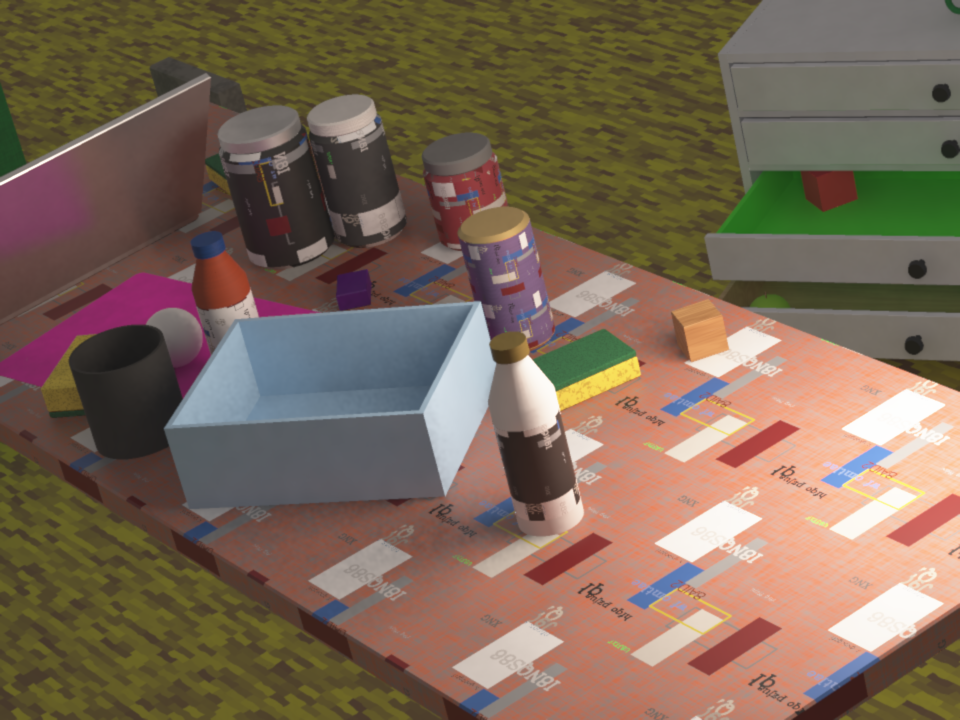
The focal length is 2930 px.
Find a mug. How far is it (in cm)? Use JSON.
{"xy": [126, 389], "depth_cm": 261.5}
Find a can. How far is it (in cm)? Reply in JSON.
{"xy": [507, 274], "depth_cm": 261.8}
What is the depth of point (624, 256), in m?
4.912
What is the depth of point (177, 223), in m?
3.065
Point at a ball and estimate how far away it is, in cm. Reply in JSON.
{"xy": [179, 334], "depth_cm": 275.5}
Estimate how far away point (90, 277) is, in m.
3.015
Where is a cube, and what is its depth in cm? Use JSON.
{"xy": [700, 330], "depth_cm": 256.6}
